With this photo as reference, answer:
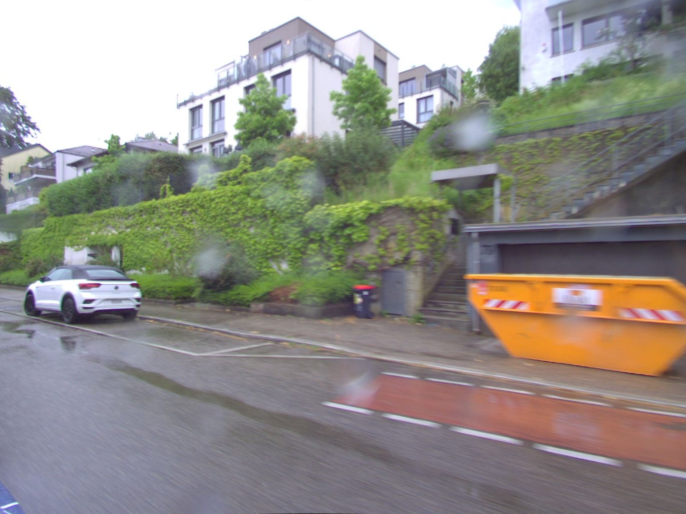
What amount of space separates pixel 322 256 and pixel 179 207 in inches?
305

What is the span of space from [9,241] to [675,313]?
118ft

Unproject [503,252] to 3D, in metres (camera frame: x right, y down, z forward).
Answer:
(3.73, -0.11, 10.29)

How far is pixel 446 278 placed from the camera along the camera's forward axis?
12428 millimetres

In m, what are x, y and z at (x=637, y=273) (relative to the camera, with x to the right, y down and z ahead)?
(5.78, 0.31, 8.87)

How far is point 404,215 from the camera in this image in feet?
38.3

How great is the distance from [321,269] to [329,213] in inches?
66.1

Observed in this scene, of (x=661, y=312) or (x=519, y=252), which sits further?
(x=519, y=252)

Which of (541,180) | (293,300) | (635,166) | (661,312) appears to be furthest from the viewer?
(541,180)

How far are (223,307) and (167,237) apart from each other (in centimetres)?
701

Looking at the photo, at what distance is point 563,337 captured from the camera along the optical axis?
7317 mm

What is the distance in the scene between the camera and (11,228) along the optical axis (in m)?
29.0

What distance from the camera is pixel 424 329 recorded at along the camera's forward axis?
10385 millimetres

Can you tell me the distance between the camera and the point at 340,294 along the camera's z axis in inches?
445

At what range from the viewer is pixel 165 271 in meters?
18.2

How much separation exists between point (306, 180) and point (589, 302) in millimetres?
8934

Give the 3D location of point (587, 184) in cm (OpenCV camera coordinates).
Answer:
(810, -235, 1483)

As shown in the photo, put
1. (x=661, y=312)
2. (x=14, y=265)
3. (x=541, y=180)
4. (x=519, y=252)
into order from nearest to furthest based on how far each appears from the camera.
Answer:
1. (x=661, y=312)
2. (x=519, y=252)
3. (x=541, y=180)
4. (x=14, y=265)

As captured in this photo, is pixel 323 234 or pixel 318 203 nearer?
pixel 323 234

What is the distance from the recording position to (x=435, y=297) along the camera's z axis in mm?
11663

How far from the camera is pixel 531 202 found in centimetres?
1578

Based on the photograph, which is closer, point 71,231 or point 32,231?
point 71,231

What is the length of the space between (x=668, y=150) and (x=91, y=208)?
82.7 feet
